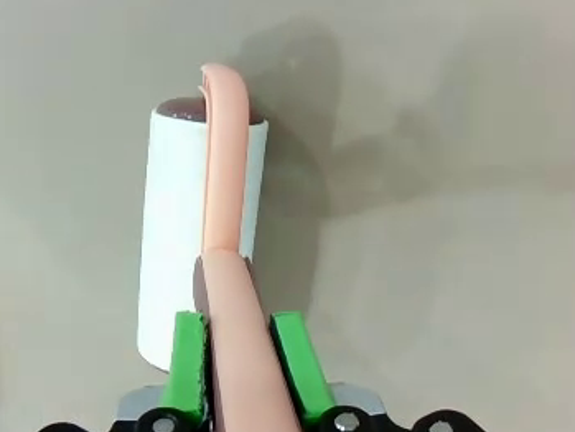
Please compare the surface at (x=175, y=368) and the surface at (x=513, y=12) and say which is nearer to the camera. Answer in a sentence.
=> The surface at (x=175, y=368) is closest.
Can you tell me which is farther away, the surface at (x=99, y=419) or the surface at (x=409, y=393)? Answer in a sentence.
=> I think the surface at (x=99, y=419).
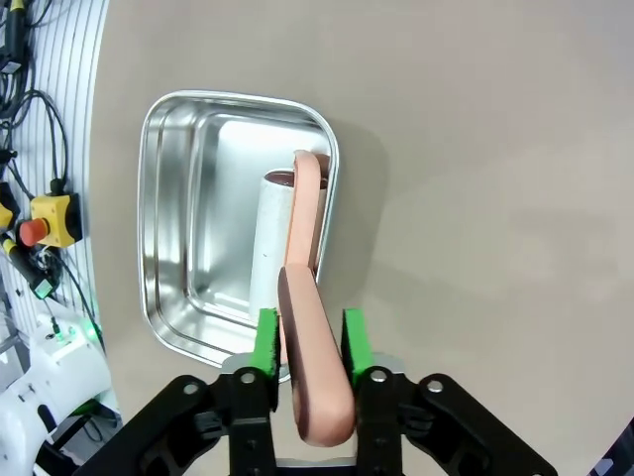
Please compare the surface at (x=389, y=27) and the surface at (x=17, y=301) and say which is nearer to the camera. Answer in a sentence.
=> The surface at (x=389, y=27) is closest.
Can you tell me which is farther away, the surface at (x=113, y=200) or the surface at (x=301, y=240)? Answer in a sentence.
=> I think the surface at (x=113, y=200).
